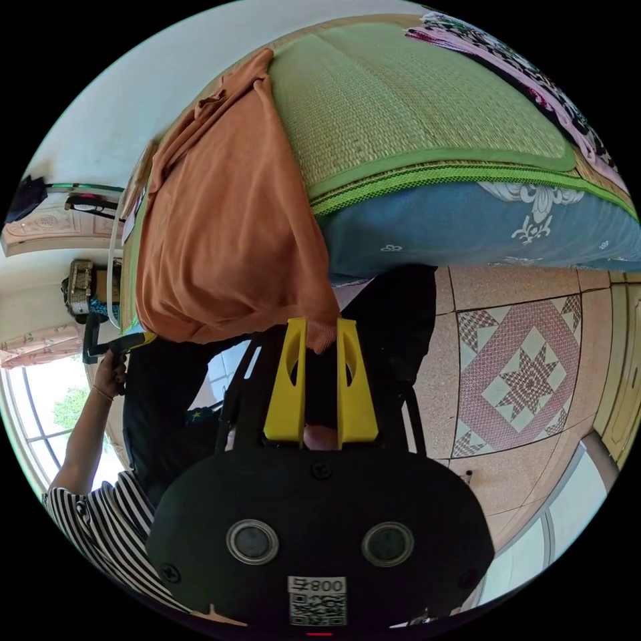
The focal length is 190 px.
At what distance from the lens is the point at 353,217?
129 millimetres

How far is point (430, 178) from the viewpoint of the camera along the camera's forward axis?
89mm

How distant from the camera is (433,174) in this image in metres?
0.088

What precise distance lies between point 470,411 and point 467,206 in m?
0.752

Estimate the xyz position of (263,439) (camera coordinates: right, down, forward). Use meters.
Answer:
(-0.021, 0.041, 0.058)

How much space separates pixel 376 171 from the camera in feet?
0.335

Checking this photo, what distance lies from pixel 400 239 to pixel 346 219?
0.056 m

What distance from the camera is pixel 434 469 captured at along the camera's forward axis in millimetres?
42

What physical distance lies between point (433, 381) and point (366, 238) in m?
0.650

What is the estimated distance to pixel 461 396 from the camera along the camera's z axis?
1.808 ft

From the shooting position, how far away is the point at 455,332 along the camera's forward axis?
0.547 m

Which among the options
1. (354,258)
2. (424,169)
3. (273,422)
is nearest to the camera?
(273,422)

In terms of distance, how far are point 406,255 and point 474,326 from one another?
53.4cm

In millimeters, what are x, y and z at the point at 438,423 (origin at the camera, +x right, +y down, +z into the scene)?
(461, 394, 601)

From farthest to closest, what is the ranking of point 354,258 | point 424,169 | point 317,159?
point 354,258 > point 317,159 > point 424,169

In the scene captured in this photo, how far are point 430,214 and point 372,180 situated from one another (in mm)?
52

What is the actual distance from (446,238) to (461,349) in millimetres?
567

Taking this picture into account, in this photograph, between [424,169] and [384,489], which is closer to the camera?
[384,489]

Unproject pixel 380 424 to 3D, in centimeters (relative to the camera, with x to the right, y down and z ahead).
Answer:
(2.2, 3.7, 6.2)

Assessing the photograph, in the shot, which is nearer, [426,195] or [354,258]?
[426,195]

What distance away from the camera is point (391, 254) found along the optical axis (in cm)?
18.4

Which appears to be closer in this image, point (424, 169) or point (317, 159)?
point (424, 169)

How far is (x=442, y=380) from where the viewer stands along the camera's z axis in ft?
1.921
